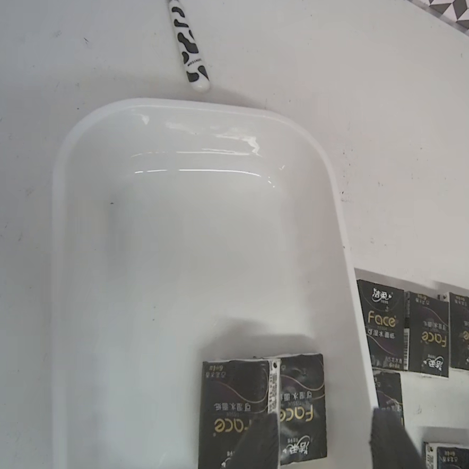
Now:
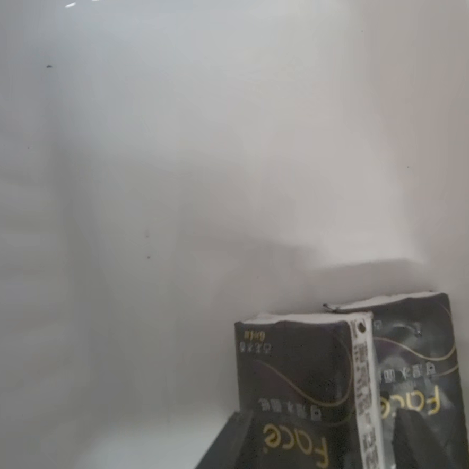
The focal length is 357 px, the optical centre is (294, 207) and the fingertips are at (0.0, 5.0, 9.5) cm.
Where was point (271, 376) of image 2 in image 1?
[224, 390]
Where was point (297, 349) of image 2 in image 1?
[240, 374]
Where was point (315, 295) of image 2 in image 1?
[249, 350]
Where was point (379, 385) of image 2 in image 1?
[281, 401]
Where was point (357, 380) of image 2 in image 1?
[270, 392]
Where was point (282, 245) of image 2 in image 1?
[233, 319]
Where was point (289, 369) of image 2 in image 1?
[235, 385]
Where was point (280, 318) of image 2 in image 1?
[230, 359]
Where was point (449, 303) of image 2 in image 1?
[323, 359]
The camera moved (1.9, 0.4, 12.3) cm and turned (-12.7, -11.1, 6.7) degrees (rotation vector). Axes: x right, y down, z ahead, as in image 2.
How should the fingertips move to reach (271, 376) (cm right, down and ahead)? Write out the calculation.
Match in image 1: (224, 390)
Lens distortion: small, but non-square pixels can throw off triangulation
Depth ≈ 11.8 cm
Right of the camera ≈ -0.8 cm
Down from the camera ≈ 5.3 cm
Offset = (right, down, depth) - fingertips = (-0.8, 5.3, 11.8) - (0.0, 5.0, 9.5) = (-0.8, 0.3, 2.3) cm
Between the fingers? no
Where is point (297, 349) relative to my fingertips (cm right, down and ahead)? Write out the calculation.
Match in image 1: (240, 374)
Lens distortion: small, but non-square pixels can throw off triangulation
Depth ≈ 11.4 cm
Right of the camera ≈ 0.1 cm
Down from the camera ≈ 4.3 cm
Offset = (right, down, depth) - fingertips = (0.1, 4.3, 11.4) - (0.0, 5.0, 9.5) = (0.1, -0.7, 1.9) cm
Between the fingers? no
